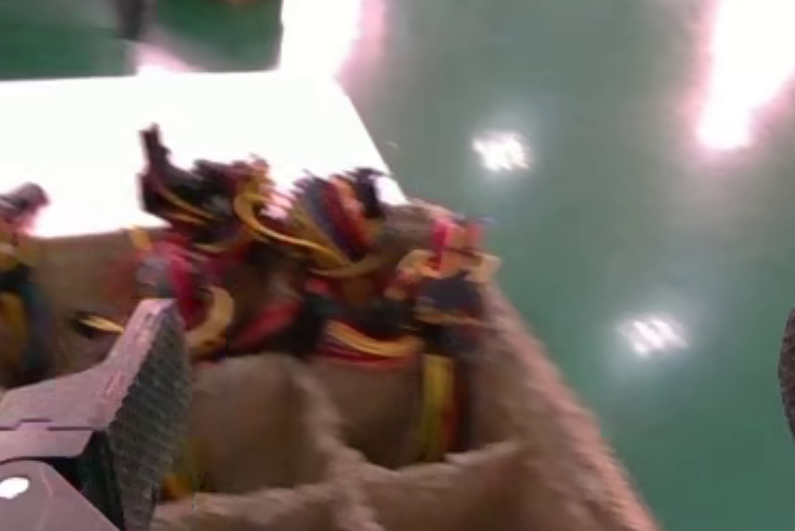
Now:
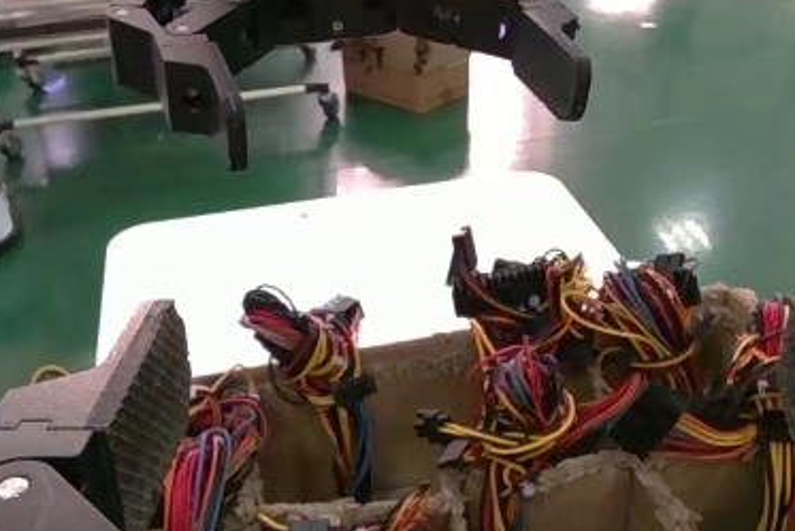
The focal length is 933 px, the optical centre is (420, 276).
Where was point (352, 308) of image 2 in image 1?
[35, 196]
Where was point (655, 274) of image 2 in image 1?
[340, 184]
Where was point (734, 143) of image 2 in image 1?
[543, 67]
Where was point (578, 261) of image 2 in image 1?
[261, 165]
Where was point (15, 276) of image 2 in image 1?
out of view
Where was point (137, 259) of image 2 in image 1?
out of view
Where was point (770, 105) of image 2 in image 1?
[582, 34]
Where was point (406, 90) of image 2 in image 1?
out of view
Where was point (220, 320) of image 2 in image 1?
out of view
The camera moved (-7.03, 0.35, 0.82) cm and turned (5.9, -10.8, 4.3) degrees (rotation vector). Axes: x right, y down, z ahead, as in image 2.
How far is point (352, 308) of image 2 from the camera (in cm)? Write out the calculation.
Same point in image 1: (35, 196)
Lens distortion: small
With the camera's turn undone = (35, 196) rotated by (-5.9, 10.8, -4.3) degrees = (228, 315)
Parallax in x = 228 - 352 = -124 px
Pixels from centre = 228 - 420 = -192 px
Depth = (focal length * move right - pixels from centre * move ahead) / parallax = (933 * (-7.03) - (-192) * 0.82) / (-124) = (-6558.99 - (-157.44)) / (-124) = -6401.55 / (-124) = 51.6 cm
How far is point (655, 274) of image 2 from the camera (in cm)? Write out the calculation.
Same point in image 1: (340, 184)
Lens distortion: small
With the camera's turn undone = (340, 184) rotated by (-5.9, 10.8, -4.3) degrees = (513, 280)
Parallax in x = 513 - 655 = -142 px
Pixels from centre = 513 - 420 = 93 px
Depth = (focal length * move right - pixels from centre * move ahead) / parallax = (933 * (-7.03) - 93 * 0.82) / (-142) = (-6558.99 - 76.26) / (-142) = -6635.25 / (-142) = 46.7 cm
